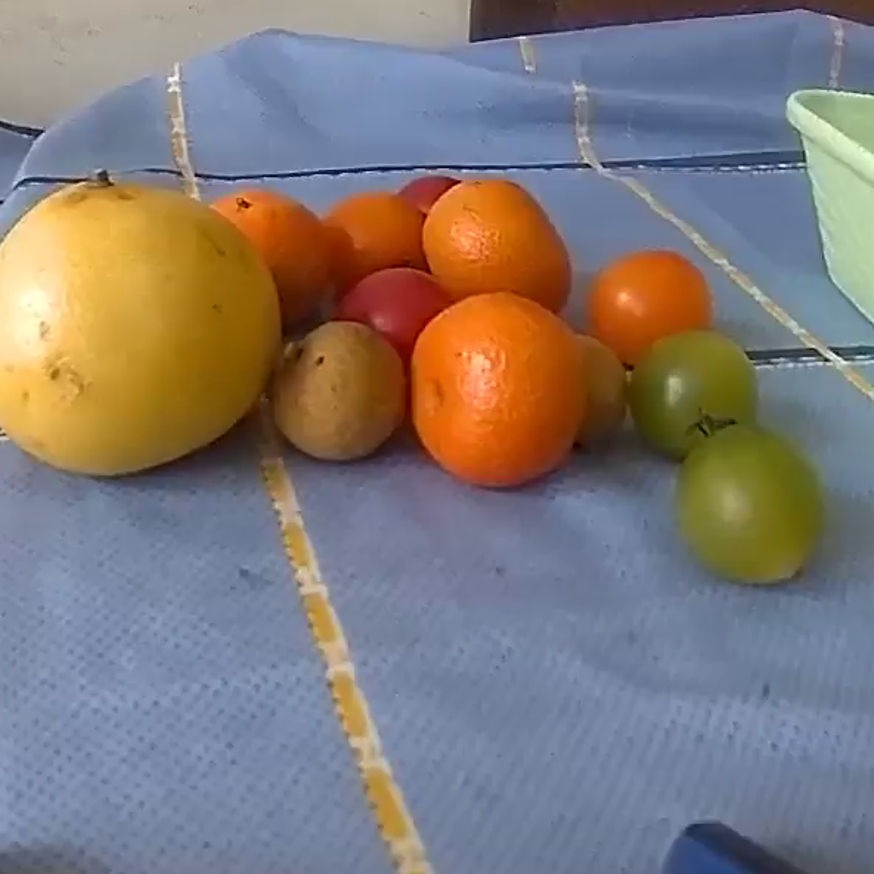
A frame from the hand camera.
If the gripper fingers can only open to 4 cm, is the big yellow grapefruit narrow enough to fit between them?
no

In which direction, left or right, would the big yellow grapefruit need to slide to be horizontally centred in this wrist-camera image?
right

